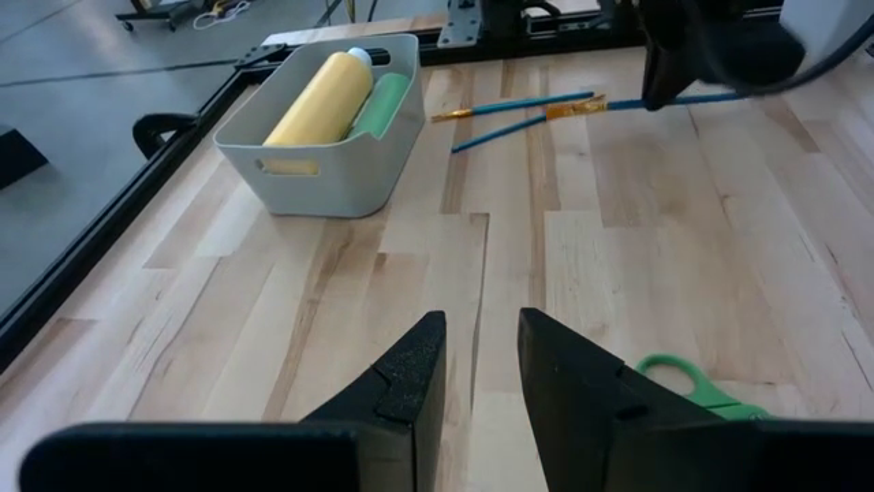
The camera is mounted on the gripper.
The sideways direction that takes the gripper away from the yellow paint bottle near (317, 120) is right.
Measured against the thin blue stick near (533, 122), the yellow paint bottle near (317, 120) falls to the left in the image.
